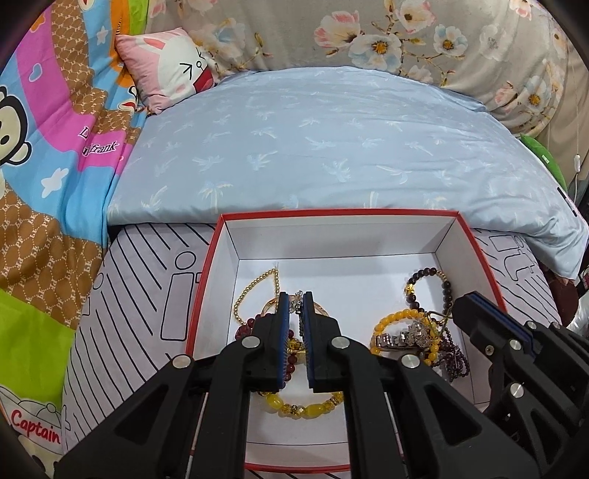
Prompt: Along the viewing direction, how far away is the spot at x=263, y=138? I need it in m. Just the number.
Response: 0.336

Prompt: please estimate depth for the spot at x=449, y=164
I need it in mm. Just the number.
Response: 299

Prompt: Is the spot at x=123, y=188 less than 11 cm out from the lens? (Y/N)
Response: N

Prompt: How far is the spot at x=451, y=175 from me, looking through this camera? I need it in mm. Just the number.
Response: 275

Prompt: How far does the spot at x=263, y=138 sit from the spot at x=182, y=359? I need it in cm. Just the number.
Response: 33.9

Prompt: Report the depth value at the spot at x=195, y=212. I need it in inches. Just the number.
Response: 9.6

